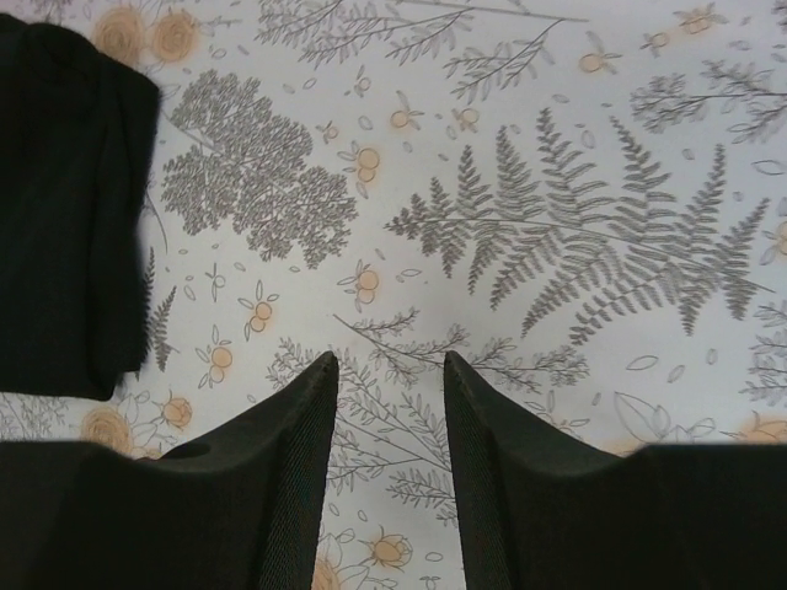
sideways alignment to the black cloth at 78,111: Left 17 cm.
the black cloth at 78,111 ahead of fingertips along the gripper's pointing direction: 16 cm.
